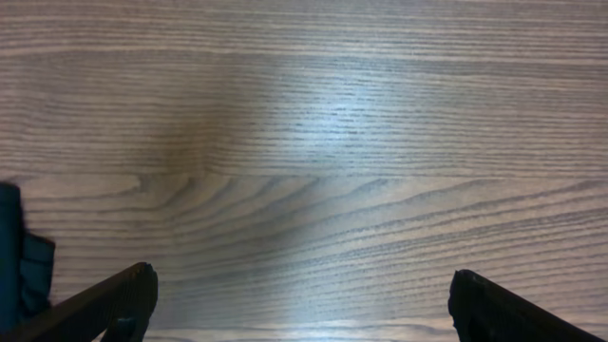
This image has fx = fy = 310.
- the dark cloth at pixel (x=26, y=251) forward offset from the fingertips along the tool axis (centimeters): 9.9
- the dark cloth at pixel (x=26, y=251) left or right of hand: left
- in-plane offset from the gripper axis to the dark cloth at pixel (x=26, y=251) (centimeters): 19.8 to the left and 7.4 down
